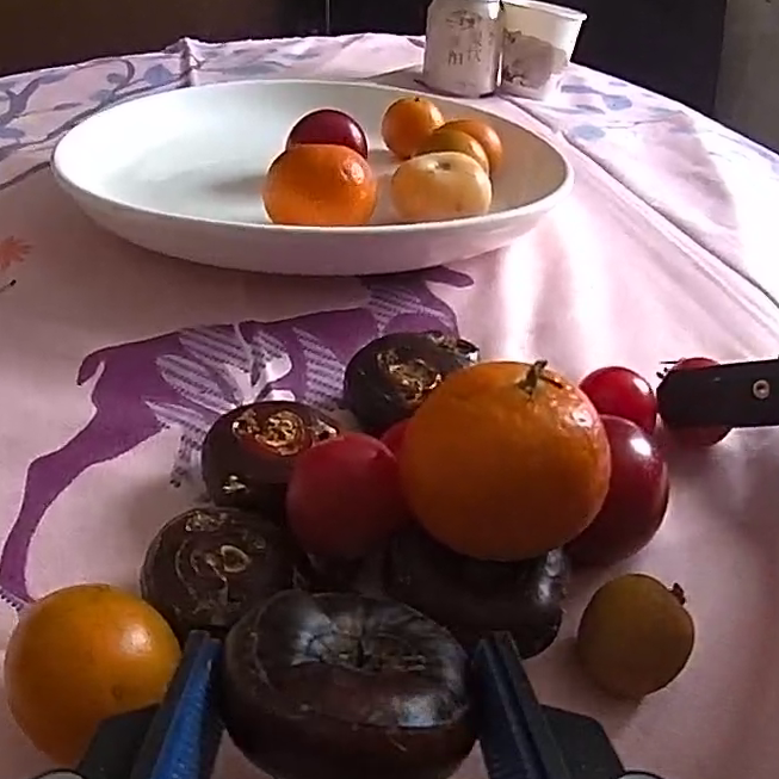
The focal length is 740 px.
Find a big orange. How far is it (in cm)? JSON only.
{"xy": [506, 461], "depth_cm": 14.3}
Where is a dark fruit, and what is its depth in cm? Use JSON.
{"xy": [345, 697], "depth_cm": 10.4}
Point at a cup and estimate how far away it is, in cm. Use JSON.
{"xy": [538, 44], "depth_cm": 53.0}
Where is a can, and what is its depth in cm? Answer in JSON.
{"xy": [464, 41], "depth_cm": 52.6}
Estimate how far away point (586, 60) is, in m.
1.291
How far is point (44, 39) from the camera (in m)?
1.009
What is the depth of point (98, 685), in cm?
12.6
